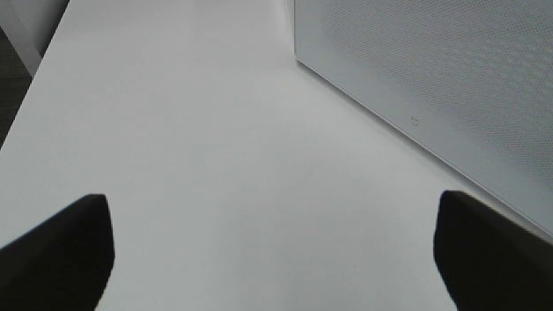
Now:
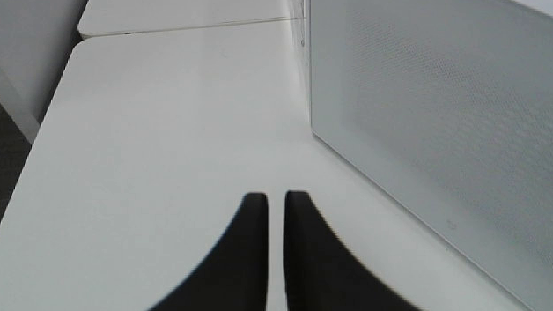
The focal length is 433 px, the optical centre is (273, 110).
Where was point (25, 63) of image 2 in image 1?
[29, 0]
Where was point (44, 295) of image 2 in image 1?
[49, 189]
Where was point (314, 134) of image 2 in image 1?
[297, 60]
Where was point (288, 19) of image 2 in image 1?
out of view
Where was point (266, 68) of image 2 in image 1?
[255, 11]
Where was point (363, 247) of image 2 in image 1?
[337, 150]
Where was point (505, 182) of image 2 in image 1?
[455, 67]
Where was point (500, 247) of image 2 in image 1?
[454, 135]
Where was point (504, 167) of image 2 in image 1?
[454, 52]
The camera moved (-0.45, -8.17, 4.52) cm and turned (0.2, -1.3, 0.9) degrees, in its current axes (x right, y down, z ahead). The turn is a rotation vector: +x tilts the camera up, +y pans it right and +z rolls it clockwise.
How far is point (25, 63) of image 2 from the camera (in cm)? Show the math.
In image 1: (29, 0)
Lens distortion: small
Corrected for the turn = (29, 0) rotated by (-0.2, 1.3, -0.9) degrees = (40, 7)
Disparity in y = 7 - 63 = -56 px
Pixels from centre = 7 - 110 = -103 px
Depth = (focal length × move down - pixels from centre × move ahead) / disparity = (433 × (-8.17) - (-103) × 4.52) / (-56) = (-3537.61 - (-465.56)) / (-56) = -3072.05 / (-56) = 54.9 cm
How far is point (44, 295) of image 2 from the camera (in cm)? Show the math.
In image 1: (49, 189)
Lens distortion: small
Corrected for the turn = (49, 189) rotated by (-0.2, 1.3, -0.9) degrees = (62, 193)
Disparity in y = 193 - 295 = -102 px
Pixels from centre = 193 - 110 = 83 px
Depth = (focal length × move down - pixels from centre × move ahead) / disparity = (433 × (-8.17) - 83 × 4.52) / (-102) = (-3537.61 - 375.16) / (-102) = -3912.77 / (-102) = 38.4 cm
